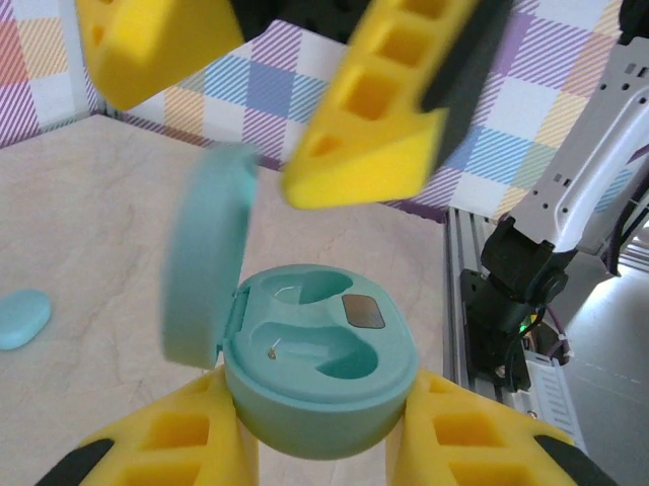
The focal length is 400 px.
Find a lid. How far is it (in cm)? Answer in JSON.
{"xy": [210, 232], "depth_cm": 5.9}
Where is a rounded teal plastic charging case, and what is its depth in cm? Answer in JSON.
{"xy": [314, 339], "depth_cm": 8.2}
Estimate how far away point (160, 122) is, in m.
0.85
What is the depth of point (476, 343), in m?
0.48
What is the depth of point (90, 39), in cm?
10.9
